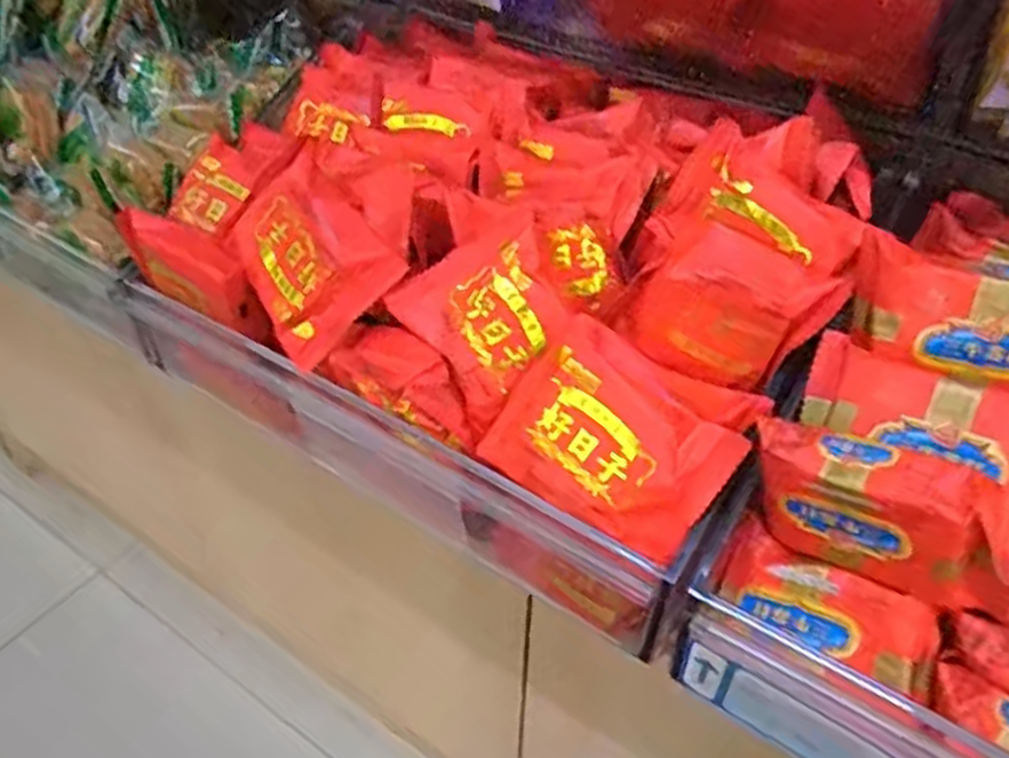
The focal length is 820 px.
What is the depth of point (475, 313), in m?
0.307
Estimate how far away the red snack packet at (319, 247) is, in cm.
33.4
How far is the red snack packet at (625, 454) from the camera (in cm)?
29.0
